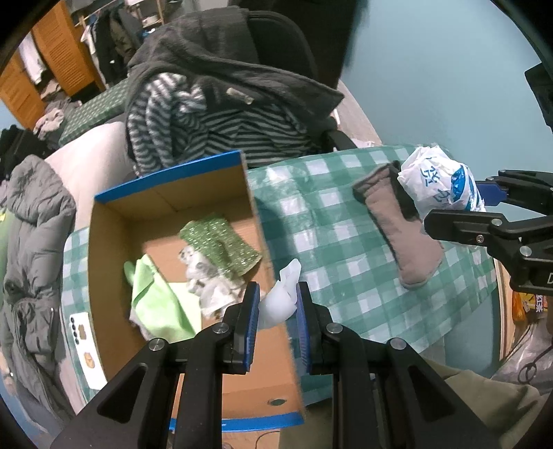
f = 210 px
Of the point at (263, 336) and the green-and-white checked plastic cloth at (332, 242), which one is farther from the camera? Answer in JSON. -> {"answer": "green-and-white checked plastic cloth at (332, 242)"}
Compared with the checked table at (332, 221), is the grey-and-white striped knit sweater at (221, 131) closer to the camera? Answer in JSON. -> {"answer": false}
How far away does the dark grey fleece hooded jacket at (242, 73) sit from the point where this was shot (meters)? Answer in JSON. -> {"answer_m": 0.349}
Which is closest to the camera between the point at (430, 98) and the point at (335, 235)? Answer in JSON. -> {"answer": "point at (335, 235)"}
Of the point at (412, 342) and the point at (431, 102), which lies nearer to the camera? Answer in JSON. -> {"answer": "point at (412, 342)"}
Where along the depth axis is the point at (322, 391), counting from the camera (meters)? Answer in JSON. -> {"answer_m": 0.247}
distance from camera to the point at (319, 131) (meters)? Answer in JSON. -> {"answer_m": 0.493}
